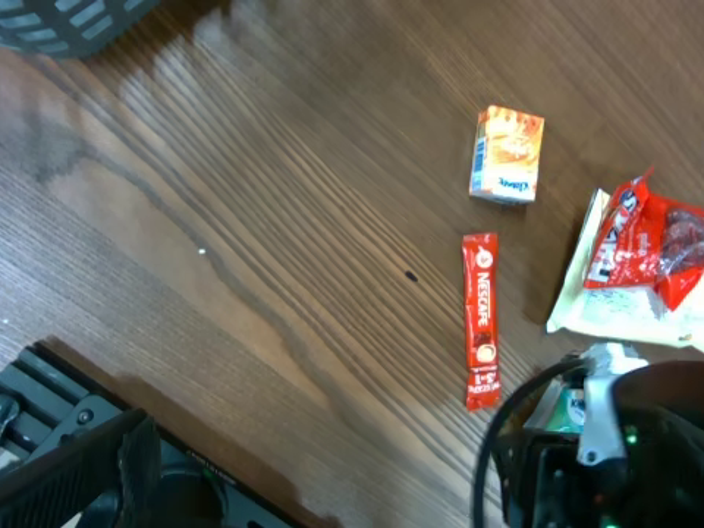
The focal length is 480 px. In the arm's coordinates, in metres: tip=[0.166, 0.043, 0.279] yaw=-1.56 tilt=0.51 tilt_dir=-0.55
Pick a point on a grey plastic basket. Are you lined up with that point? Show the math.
Grey plastic basket: pixel (59, 28)
Where the gripper would land: (289, 296)
Gap right in the picture ≈ -0.133 m
Gap up in the picture ≈ 0.161 m
Picture right, in the arm's axes = (cos(yaw), sin(yaw)) = (cos(-1.56), sin(-1.56)) = (0.011, -1.000)
Picture up, in the arm's axes = (-sin(yaw), cos(yaw)) = (1.000, 0.011)
Move = gap right × picture right + gap up × picture up = -0.133 × (0.011, -1.000) + 0.161 × (1.000, 0.011) = (0.160, 0.135) m
New position = tip + move = (0.166, 0.043) + (0.160, 0.135) = (0.326, 0.178) m
Length of the move = √(0.160² + 0.135²) = 0.209 m
Lined up (within 0.02 m)? 0.209 ≥ 0.02, so no
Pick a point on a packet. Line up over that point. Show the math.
Packet: pixel (505, 170)
Where the gripper would land: (289, 296)
Gap right in the picture ≈ 0.173 m
Gap up in the picture ≈ 0.104 m
Picture right, in the arm's axes = (cos(yaw), sin(yaw)) = (cos(-1.56), sin(-1.56)) = (0.011, -1.000)
Picture up, in the arm's axes = (-sin(yaw), cos(yaw)) = (1.000, 0.011)
Move = gap right × picture right + gap up × picture up = 0.173 × (0.011, -1.000) + 0.104 × (1.000, 0.011) = (0.106, -0.172) m
New position = tip + move = (0.166, 0.043) + (0.106, -0.172) = (0.272, -0.129) m
Length of the move = √(0.106² + (-0.172)²) = 0.202 m
Lined up already (within 0.02 m)? 0.202 ≥ 0.02, so no
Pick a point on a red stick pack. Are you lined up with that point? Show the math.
Red stick pack: pixel (478, 244)
Where the gripper would land: (289, 296)
Gap right in the picture ≈ 0.159 m
Gap up in the picture ≈ 0.043 m
Picture right, in the arm's axes = (cos(yaw), sin(yaw)) = (cos(-1.56), sin(-1.56)) = (0.011, -1.000)
Picture up, in the arm's axes = (-sin(yaw), cos(yaw)) = (1.000, 0.011)
Move = gap right × picture right + gap up × picture up = 0.159 × (0.011, -1.000) + 0.043 × (1.000, 0.011) = (0.045, -0.159) m
New position = tip + move = (0.166, 0.043) + (0.045, -0.159) = (0.211, -0.116) m
Length of the move = √(0.045² + (-0.159)²) = 0.165 m
Lined up (within 0.02 m)? 0.165 ≥ 0.02, so no
